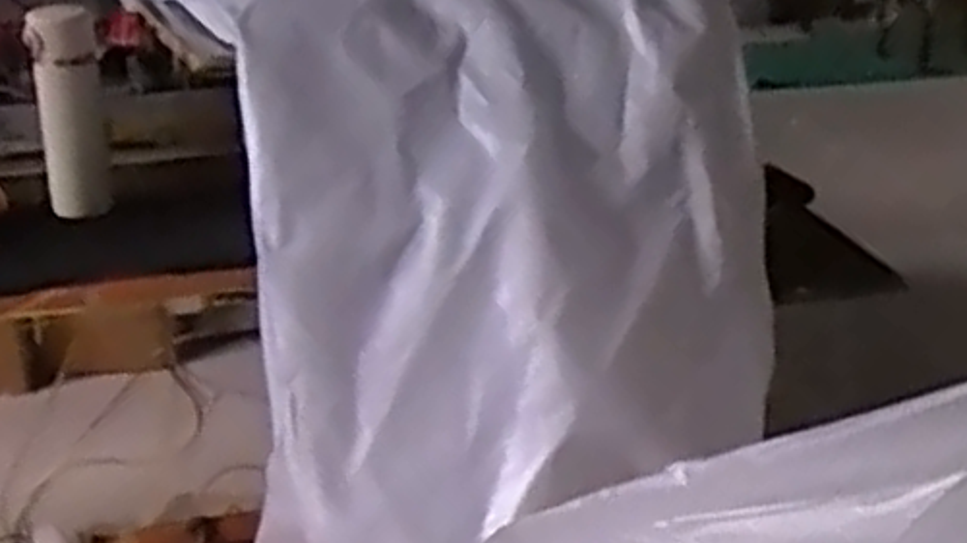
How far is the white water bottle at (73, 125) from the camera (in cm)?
140.0
